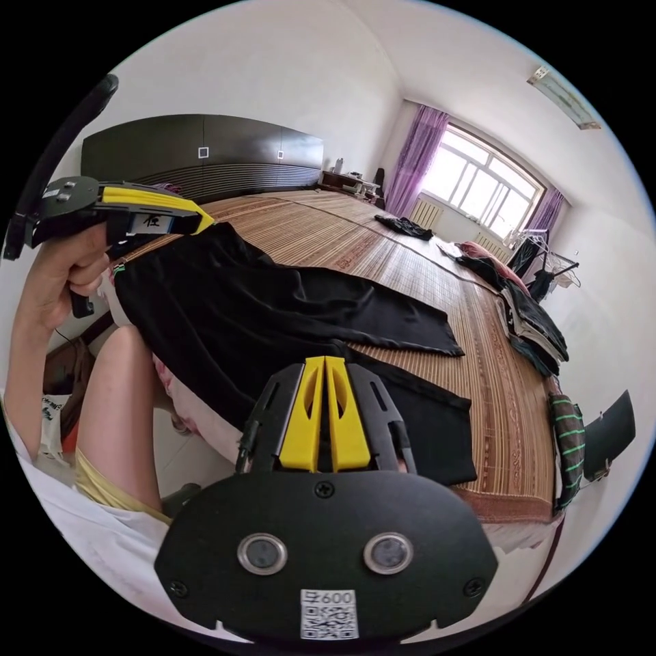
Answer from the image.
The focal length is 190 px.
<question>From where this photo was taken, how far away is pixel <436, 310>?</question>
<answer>Roughly 0.54 metres</answer>
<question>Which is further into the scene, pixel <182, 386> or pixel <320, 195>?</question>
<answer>Pixel <320, 195></answer>
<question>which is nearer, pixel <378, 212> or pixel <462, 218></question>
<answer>Pixel <378, 212></answer>
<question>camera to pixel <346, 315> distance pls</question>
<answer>Roughly 0.42 metres</answer>
